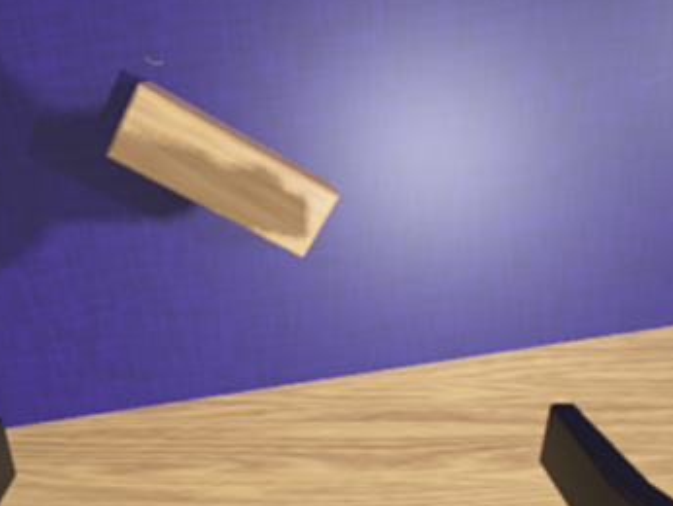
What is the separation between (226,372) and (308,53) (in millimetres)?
143

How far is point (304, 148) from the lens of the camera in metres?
0.229

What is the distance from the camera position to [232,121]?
0.221 m

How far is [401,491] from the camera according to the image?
0.970ft

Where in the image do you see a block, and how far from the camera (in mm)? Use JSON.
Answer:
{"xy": [220, 168], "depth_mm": 200}

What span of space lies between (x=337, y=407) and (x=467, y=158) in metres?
0.130

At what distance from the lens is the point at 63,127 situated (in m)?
0.211

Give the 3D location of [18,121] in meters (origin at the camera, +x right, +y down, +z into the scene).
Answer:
(-0.122, -0.051, 0.208)

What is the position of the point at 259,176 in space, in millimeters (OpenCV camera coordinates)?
(-28, -28, 203)

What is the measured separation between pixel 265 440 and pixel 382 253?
10.9 cm

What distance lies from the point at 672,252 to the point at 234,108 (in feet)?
0.672

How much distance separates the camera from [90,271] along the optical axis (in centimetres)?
23.1

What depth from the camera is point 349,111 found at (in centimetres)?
22.7

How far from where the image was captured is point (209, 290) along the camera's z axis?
0.242 metres

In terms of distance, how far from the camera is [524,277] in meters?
0.263
